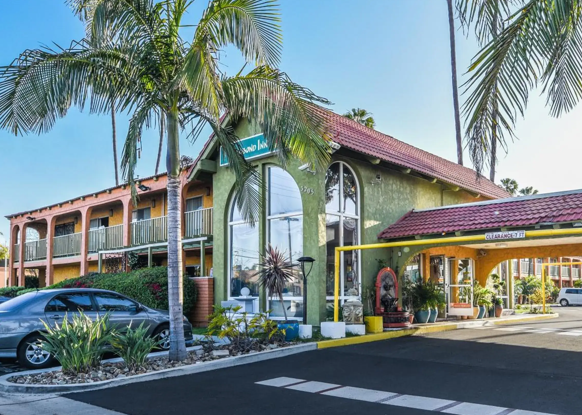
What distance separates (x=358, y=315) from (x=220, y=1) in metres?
8.27

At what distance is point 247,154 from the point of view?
16092mm

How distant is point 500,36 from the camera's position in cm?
560

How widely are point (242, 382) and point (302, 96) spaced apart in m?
5.48

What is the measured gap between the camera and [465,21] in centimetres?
570

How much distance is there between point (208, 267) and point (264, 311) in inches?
267

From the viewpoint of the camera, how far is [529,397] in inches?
285

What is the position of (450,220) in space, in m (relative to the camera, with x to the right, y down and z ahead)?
(4.71, 0.38, 15.87)

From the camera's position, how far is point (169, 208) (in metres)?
10.5

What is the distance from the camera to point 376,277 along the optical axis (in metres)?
15.9

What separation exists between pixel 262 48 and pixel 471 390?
23.8 feet

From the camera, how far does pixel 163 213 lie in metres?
23.6

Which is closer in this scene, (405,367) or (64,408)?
(64,408)

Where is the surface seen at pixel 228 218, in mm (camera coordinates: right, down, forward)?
(-1980, 366, 17111)

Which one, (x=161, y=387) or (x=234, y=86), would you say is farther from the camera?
(x=234, y=86)

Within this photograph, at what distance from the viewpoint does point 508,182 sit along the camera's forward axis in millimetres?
49664

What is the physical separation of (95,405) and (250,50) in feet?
22.6

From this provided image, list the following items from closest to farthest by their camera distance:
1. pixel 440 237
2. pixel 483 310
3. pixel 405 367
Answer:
1. pixel 405 367
2. pixel 440 237
3. pixel 483 310

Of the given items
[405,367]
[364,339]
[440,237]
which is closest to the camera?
[405,367]

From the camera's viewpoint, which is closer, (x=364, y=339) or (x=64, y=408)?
(x=64, y=408)

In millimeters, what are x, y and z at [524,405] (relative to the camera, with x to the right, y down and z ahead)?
(3008, 2550, 6782)

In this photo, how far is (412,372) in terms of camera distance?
9.25 meters

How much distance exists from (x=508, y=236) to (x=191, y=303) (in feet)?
32.6
